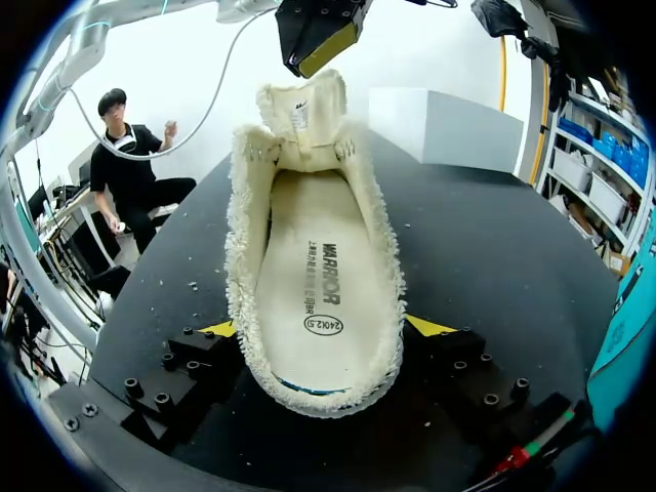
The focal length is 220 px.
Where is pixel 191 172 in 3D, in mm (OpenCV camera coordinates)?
(-1052, -542, 1341)

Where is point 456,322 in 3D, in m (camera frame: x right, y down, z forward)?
(0.083, 0.051, 0.118)

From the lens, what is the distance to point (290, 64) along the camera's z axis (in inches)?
3.30

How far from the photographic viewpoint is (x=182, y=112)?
3.354 feet

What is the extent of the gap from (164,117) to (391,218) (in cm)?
171.9

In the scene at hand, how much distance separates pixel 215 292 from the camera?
0.465ft

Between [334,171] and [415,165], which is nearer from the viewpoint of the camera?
[334,171]

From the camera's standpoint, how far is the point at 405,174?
30.7cm

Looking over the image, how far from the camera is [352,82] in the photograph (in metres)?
1.055

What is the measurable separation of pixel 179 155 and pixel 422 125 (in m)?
1.627

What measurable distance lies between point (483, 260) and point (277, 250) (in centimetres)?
17.3

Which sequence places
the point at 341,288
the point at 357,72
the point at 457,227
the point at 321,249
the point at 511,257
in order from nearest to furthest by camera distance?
the point at 341,288 → the point at 321,249 → the point at 511,257 → the point at 457,227 → the point at 357,72

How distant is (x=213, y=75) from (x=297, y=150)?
1.410 meters

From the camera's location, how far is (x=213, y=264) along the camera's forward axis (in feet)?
0.540

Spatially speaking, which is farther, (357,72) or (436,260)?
(357,72)

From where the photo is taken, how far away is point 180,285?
14.6 centimetres

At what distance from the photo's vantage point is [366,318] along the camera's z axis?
98 mm

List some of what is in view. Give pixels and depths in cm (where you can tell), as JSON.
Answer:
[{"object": "tongue", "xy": [302, 114]}, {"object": "insole", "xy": [313, 278], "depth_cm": 11.8}]
